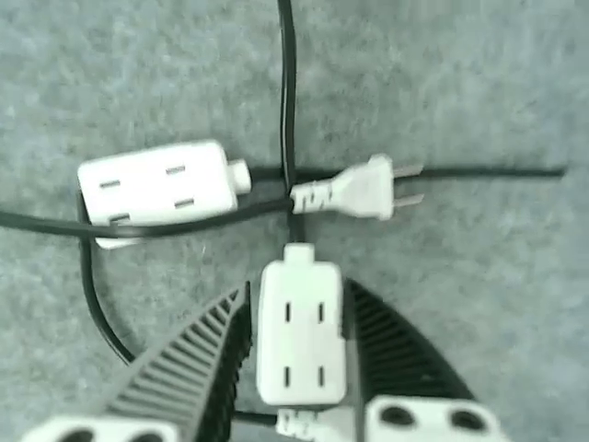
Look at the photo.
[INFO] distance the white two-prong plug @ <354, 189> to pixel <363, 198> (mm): 5
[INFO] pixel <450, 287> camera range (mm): 194
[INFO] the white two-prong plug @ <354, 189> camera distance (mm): 163
